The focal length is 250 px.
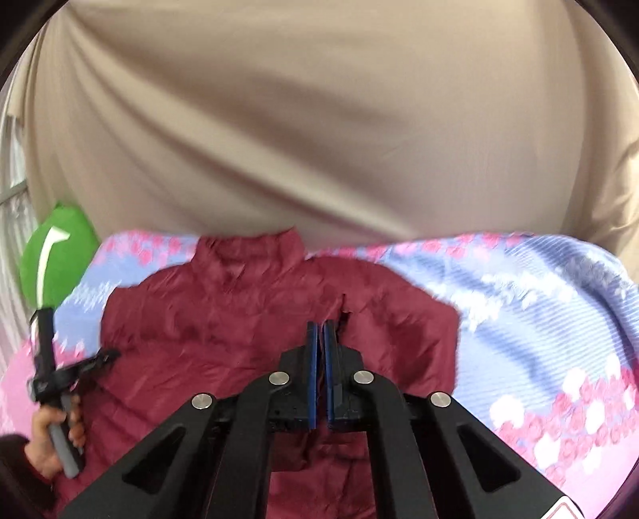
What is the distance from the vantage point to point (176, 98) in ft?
0.798

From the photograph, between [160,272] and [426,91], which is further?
[160,272]

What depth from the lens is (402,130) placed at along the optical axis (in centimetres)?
25.8

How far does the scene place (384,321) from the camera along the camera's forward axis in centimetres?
22.6

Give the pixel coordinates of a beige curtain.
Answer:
(319,127)

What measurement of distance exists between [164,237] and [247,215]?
21.1 cm

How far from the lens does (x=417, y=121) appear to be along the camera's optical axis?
0.805 ft

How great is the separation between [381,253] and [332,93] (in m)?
0.224

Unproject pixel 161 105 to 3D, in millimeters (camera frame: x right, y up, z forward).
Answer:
(-239, 244, 250)

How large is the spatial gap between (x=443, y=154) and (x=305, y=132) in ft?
0.596

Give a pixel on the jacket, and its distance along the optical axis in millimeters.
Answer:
(224,319), 268 millimeters

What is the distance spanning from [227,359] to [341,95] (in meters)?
0.320

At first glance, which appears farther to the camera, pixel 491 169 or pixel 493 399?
pixel 491 169

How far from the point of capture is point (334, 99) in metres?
0.240

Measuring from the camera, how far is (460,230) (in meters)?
0.350

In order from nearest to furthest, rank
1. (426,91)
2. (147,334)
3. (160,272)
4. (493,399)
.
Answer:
(493,399)
(426,91)
(147,334)
(160,272)

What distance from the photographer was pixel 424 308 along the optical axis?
222 mm

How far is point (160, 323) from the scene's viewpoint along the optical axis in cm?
27.5

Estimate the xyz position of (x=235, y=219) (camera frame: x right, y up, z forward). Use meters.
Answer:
(-0.145, 0.082, 0.394)
